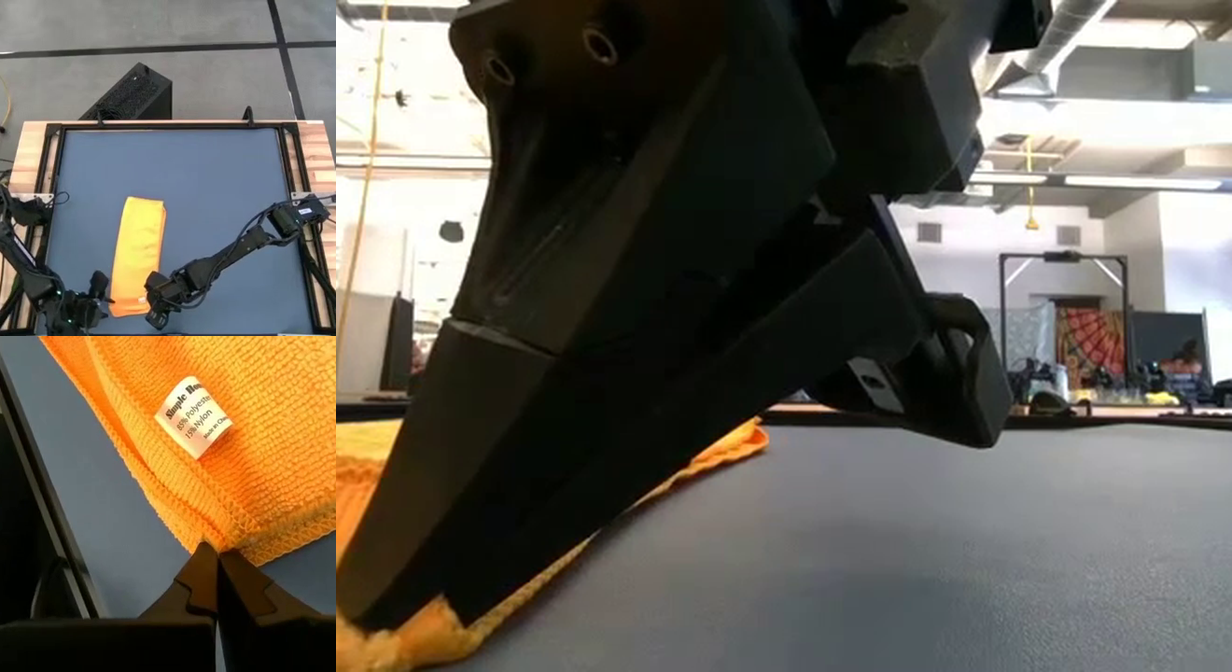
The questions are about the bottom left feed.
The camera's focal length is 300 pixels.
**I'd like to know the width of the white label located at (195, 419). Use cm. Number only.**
2.3

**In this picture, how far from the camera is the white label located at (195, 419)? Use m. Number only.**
0.106

